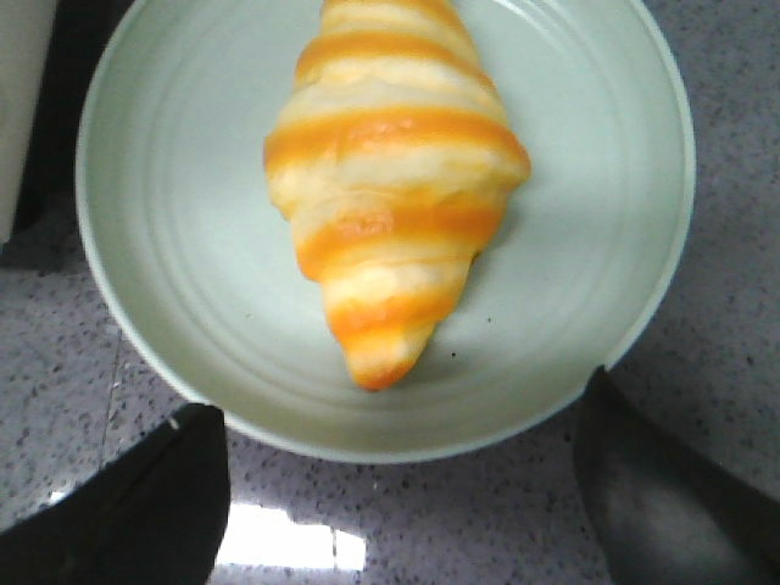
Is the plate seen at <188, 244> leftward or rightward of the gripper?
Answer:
left
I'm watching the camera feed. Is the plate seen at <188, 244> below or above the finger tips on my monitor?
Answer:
above
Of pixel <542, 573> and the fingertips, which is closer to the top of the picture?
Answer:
the fingertips
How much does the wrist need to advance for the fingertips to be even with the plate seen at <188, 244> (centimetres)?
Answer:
10.2 centimetres
